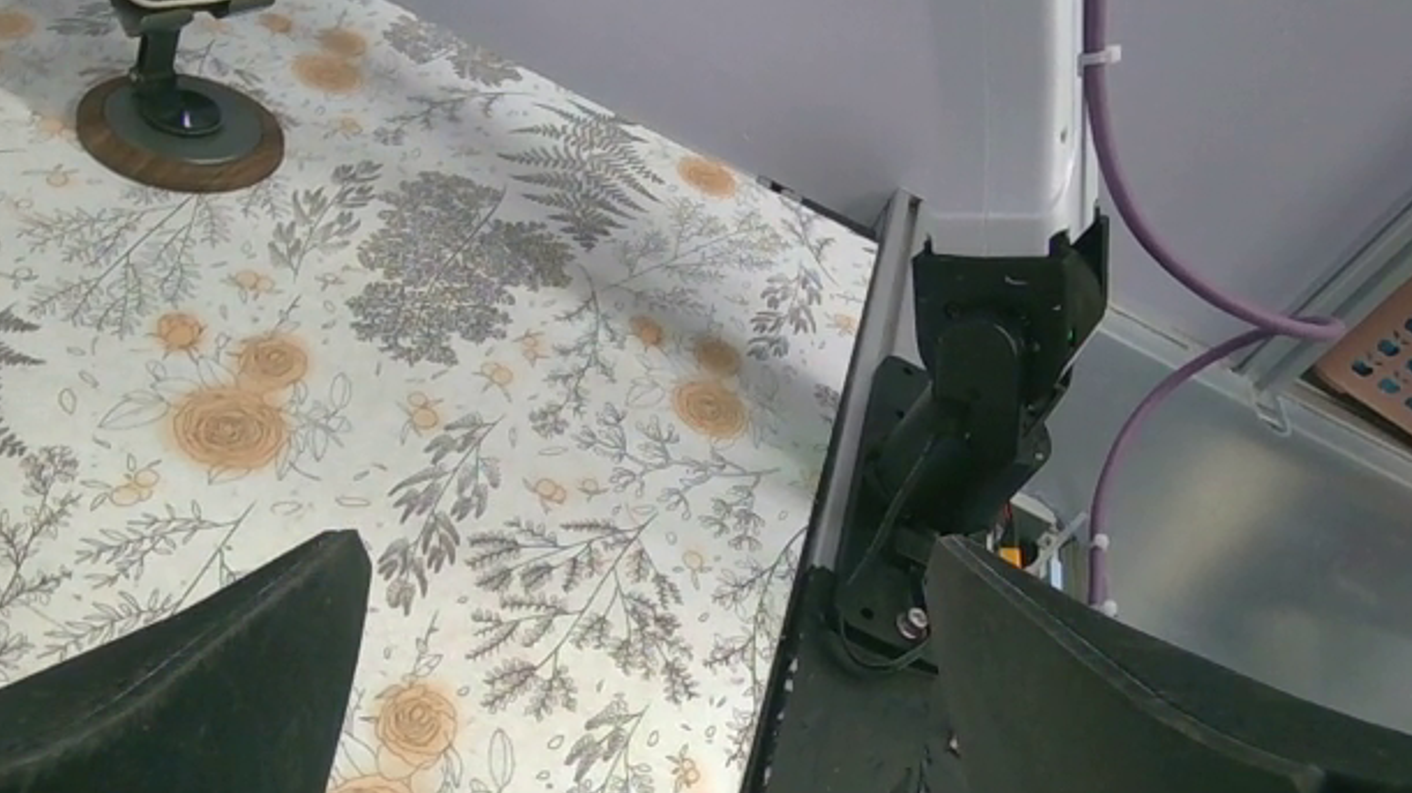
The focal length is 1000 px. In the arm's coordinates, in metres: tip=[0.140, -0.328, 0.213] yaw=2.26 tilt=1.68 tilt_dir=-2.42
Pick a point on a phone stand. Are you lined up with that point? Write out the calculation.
Phone stand: pixel (174, 130)
Going straight down, the gripper lands: below the picture
Offset right in the picture ≈ -0.183 m
Offset up in the picture ≈ 0.350 m
Picture right, in the arm's axes = (cos(yaw), sin(yaw)) = (cos(2.26), sin(2.26)) = (-0.636, 0.772)
Picture up, in the arm's axes = (-sin(yaw), cos(yaw)) = (-0.772, -0.636)
Move = offset right × picture right + offset up × picture up = -0.183 × (-0.636, 0.772) + 0.350 × (-0.772, -0.636) = (-0.154, -0.364) m
Target = tip + move = (0.140, -0.328) + (-0.154, -0.364) = (-0.014, -0.692) m
Length of the move = √((-0.154)² + (-0.364)²) = 0.395 m
Lined up (within 0.02 m)? 0.395 ≥ 0.02, so no
